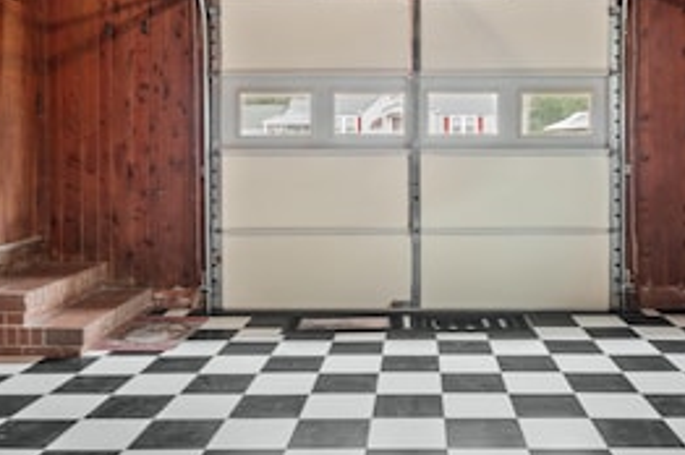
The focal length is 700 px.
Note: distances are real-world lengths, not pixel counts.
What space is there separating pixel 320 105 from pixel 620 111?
2194mm

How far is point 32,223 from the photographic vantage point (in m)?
5.33

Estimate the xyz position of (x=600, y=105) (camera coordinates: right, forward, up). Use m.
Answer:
(1.89, 4.85, 0.90)

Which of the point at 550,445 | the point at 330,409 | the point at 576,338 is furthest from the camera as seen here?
the point at 576,338

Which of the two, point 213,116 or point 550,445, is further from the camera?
point 213,116

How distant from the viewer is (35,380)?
12.9ft

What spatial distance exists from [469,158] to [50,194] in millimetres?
3092

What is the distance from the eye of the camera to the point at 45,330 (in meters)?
4.33

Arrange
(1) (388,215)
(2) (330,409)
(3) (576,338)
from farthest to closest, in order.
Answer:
(1) (388,215), (3) (576,338), (2) (330,409)

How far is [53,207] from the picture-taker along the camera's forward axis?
5.44 meters

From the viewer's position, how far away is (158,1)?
5148 millimetres

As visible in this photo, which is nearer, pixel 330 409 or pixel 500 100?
pixel 330 409

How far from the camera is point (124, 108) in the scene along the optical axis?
529 centimetres

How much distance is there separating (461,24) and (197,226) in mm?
2436

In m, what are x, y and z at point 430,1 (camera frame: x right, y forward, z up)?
(0.65, 4.86, 1.66)

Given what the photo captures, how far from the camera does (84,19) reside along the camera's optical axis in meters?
5.23

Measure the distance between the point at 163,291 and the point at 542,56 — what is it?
326 centimetres

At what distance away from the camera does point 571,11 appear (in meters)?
4.76

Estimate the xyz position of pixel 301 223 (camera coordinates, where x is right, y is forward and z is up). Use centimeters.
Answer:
(-27, 519, 6)

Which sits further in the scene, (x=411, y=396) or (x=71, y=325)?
(x=71, y=325)

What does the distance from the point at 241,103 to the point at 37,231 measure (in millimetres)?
1743

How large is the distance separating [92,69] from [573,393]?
4.02 m

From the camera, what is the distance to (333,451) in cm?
287
